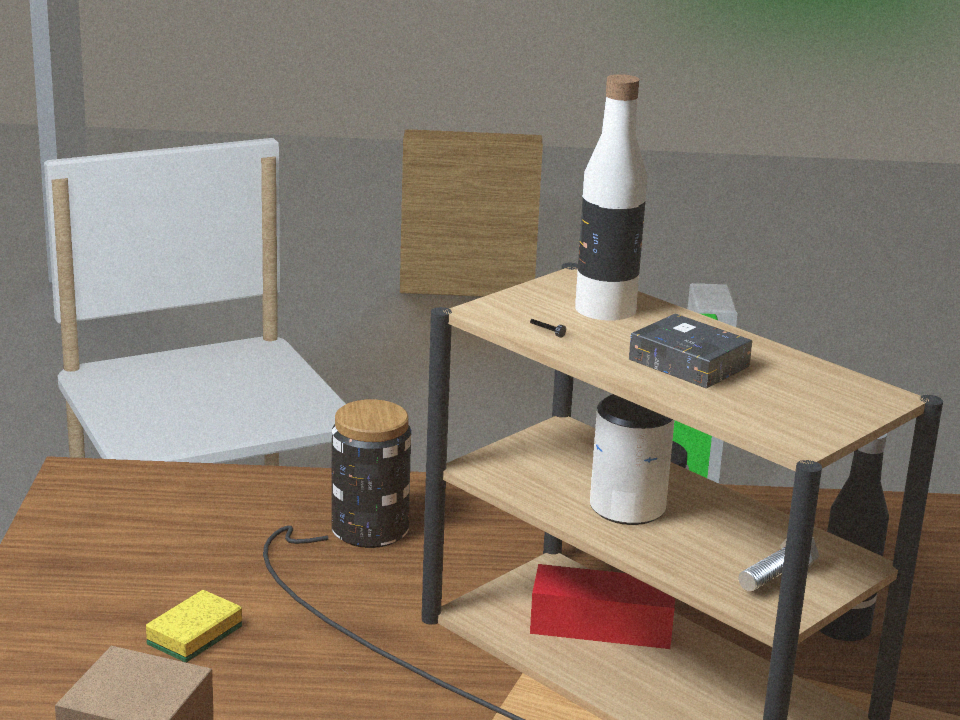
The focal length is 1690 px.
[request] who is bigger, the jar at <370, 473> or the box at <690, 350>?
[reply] jar
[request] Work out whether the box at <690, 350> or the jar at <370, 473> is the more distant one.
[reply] jar
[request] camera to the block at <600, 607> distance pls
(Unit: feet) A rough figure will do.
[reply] 6
